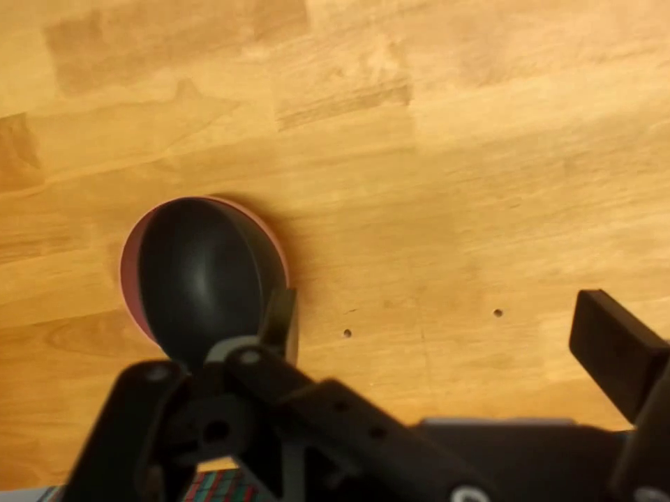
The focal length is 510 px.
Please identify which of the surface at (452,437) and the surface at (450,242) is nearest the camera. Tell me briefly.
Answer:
The surface at (452,437), I think.
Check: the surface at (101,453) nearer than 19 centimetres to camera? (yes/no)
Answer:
Yes
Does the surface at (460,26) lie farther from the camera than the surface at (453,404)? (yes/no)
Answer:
No
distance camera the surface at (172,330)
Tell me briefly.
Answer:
Roughly 52.7 centimetres from the viewpoint.
